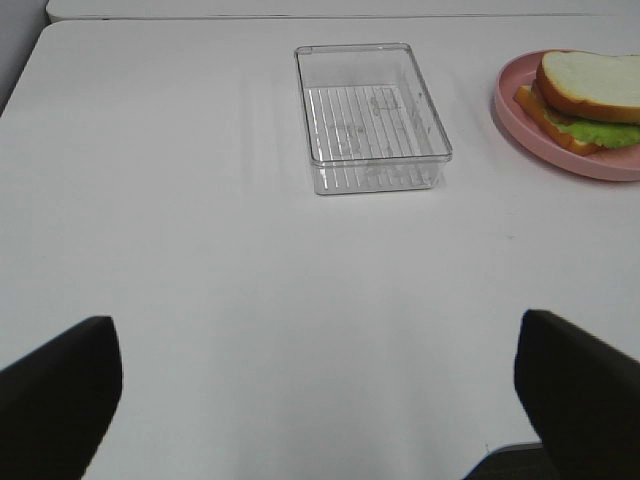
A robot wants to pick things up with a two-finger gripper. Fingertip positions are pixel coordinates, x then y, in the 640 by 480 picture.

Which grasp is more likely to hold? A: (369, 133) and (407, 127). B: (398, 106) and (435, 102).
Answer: B

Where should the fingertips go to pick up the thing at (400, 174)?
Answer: [[396, 111], [440, 106]]

